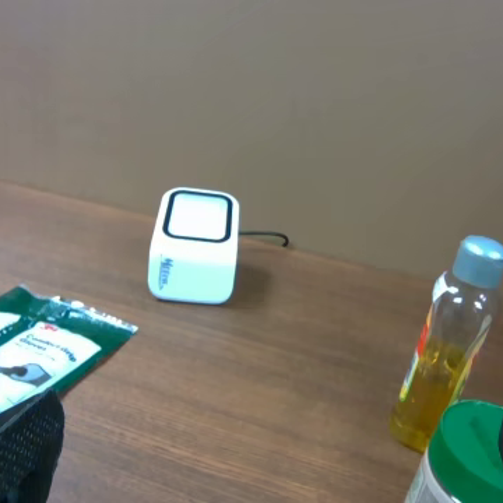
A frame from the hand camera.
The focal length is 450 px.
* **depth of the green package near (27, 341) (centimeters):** 37.0
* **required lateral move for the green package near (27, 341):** left
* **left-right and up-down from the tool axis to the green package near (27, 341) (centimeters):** left 21.1; down 15.1
